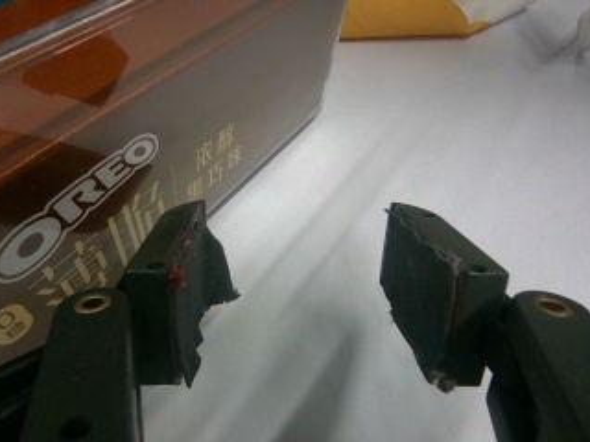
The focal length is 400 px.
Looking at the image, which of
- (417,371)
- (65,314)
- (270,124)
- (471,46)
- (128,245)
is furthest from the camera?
(471,46)

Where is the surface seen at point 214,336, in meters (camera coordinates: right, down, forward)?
(-0.023, 0.033, 0.112)

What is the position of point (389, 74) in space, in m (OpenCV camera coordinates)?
(0.046, -0.072, 0.200)

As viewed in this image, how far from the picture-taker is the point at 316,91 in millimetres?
161

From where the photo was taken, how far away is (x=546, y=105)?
20.0 centimetres

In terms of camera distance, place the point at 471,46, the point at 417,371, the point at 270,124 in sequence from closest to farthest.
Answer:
the point at 417,371
the point at 270,124
the point at 471,46

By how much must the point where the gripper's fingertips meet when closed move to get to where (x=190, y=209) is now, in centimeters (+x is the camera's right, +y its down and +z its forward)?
(-2.5, -0.5, -1.7)

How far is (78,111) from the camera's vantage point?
68 mm

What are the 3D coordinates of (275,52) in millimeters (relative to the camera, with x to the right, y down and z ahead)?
(-6, -50, 119)

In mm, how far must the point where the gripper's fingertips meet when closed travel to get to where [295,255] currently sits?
22

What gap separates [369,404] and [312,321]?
2.7 centimetres

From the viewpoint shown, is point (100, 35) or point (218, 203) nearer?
point (100, 35)

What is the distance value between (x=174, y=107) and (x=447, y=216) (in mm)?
105

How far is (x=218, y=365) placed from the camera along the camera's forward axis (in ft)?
0.353

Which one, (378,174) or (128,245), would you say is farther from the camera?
(378,174)

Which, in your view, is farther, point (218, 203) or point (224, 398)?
point (218, 203)

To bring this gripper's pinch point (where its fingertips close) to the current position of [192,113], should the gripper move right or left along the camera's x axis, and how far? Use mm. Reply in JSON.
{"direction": "left", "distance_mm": 25}

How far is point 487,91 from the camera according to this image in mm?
201

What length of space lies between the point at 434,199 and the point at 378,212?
0.077ft

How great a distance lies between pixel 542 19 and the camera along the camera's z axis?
0.829 ft

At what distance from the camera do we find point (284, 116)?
0.483ft

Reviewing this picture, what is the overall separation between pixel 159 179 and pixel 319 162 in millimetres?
75

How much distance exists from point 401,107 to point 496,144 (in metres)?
0.043

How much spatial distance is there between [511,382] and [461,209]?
3.90 inches

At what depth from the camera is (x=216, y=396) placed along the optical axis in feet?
0.337

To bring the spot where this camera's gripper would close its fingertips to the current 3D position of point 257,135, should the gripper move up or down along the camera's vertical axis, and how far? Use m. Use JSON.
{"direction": "up", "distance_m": 0.031}

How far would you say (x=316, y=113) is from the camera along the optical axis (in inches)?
6.71
